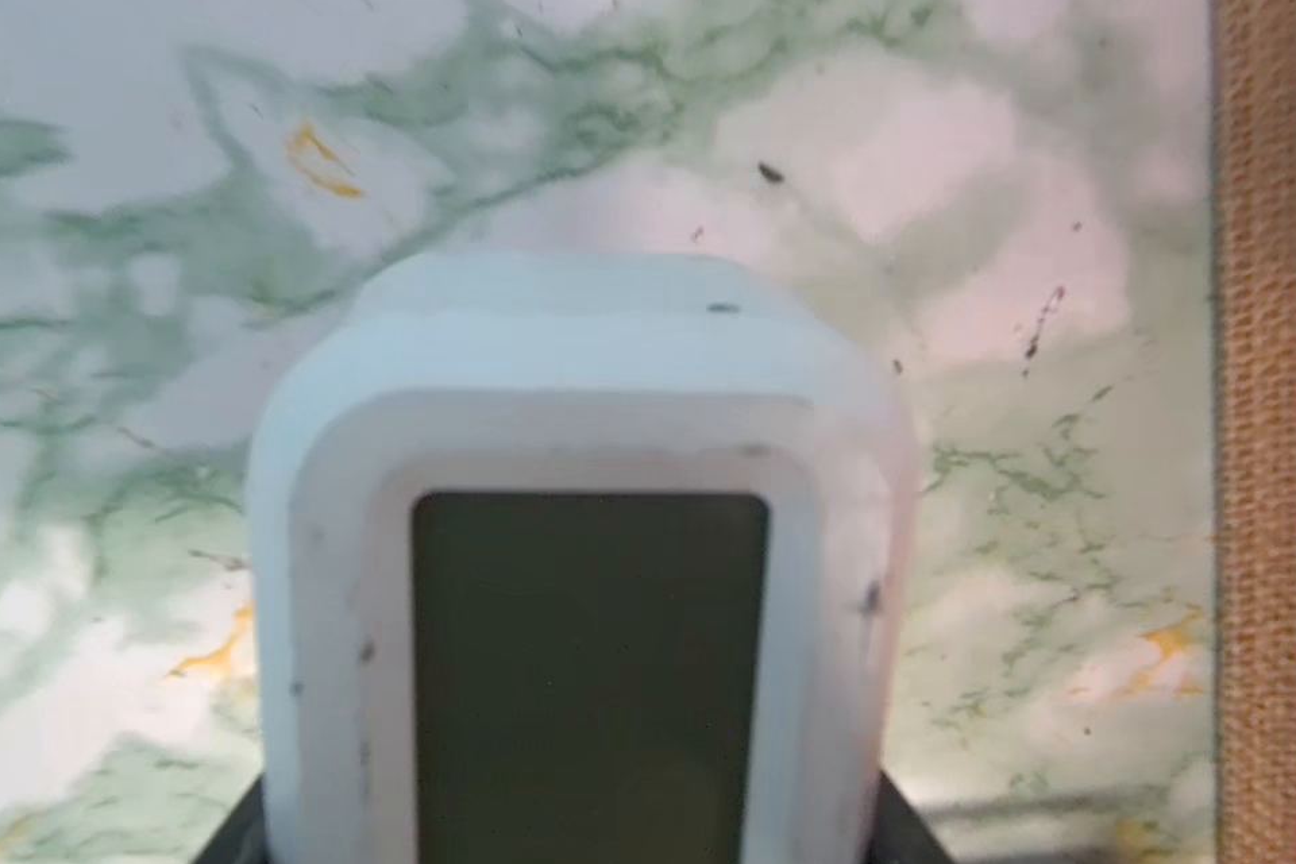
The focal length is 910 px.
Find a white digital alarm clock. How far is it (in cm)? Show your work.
Location: (583, 412)
Edge pixels: (262, 705), (883, 705)
Apparent size = 883 − 262 = 621 px
Actual size ≈ 5.0 cm
Depth = focal length × actual size ÷ apparent size = 910 × 5.0 ÷ 621 = 7.3 cm
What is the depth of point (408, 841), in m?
0.075
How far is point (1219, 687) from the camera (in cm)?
16.4
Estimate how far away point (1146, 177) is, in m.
0.146
